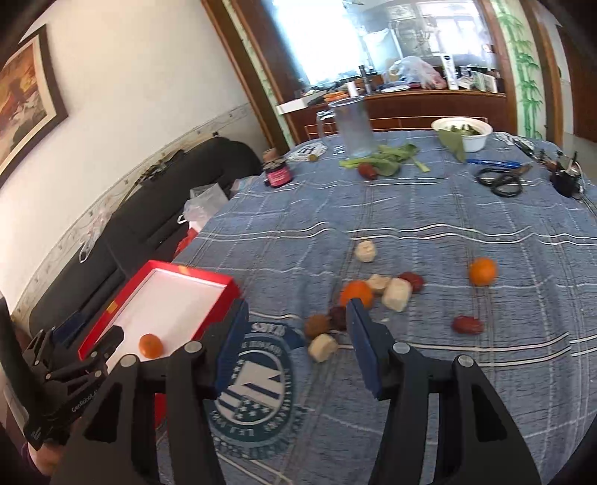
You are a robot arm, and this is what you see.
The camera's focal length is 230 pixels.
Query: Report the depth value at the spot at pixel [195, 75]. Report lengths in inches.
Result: 45.8
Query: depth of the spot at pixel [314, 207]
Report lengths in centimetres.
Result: 39.7
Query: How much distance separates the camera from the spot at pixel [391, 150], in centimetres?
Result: 43.9
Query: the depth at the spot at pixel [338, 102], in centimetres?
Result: 42.6
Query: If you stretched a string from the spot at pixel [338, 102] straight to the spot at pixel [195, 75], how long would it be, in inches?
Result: 55.2
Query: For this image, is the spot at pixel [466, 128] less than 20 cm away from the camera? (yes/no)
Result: no
